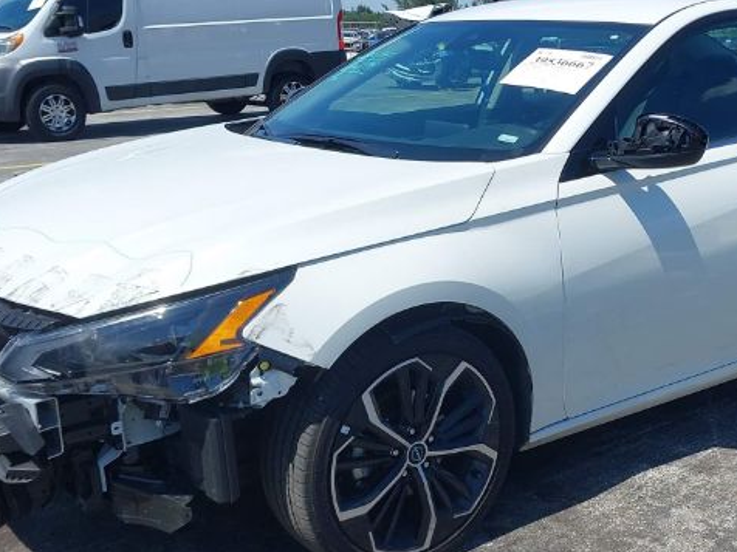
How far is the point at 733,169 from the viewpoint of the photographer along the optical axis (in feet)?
13.4

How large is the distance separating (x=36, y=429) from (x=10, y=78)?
42.5 feet

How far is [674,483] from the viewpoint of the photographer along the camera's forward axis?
13.3 ft

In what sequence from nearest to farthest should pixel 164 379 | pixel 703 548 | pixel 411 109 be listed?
1. pixel 164 379
2. pixel 703 548
3. pixel 411 109

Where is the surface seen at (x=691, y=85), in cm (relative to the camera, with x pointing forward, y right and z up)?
(411, 117, 69)

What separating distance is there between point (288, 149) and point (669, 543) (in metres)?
1.90

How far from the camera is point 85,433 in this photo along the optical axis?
3034 millimetres

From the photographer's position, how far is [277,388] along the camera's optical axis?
305 cm

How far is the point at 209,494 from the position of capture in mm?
3091

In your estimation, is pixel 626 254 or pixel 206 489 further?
pixel 626 254

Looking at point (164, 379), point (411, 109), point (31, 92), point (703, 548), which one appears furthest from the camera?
point (31, 92)

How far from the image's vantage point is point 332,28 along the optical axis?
1750 cm

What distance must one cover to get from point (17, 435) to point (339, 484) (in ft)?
2.92

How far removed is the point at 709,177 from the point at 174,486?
2167 mm

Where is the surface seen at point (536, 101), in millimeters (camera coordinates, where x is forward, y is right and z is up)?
(3937, 580, 601)

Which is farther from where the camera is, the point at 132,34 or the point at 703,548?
the point at 132,34

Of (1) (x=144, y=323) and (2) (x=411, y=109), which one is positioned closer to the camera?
(1) (x=144, y=323)

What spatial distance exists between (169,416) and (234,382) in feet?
0.72

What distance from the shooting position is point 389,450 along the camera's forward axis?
3.34 meters

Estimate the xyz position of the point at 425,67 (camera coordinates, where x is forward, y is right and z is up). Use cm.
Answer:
(458, 23, 83)

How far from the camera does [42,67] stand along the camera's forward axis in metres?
15.2

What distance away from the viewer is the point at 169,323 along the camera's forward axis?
9.88 ft

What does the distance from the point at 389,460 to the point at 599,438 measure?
1.43 m
